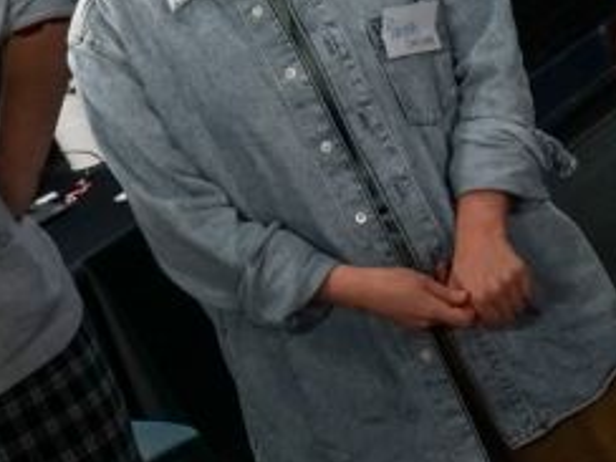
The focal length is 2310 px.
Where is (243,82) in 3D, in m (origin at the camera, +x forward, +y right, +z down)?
(2.85, -0.08, -0.18)

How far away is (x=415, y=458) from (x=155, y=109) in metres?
0.55

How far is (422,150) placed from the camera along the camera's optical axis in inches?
113

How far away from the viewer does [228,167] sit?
2.90m

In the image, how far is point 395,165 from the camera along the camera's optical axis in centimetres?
284

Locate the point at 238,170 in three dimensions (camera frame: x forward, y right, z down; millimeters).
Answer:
(2905, -86, -76)

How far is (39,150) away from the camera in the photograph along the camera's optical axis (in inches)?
129

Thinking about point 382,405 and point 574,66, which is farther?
point 574,66

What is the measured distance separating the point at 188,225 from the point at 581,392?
540 millimetres

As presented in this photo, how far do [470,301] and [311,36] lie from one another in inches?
14.9

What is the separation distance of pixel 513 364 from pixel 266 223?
0.36 m

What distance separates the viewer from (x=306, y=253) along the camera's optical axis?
2822 millimetres

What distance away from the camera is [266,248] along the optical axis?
2.84 metres

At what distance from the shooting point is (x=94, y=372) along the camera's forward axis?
322cm

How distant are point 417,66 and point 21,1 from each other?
0.64m

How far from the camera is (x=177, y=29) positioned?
9.38ft

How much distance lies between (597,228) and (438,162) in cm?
292

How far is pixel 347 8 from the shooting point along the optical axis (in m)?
2.84

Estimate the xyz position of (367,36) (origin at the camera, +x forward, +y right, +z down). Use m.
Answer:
(2.84, 0.07, -0.24)
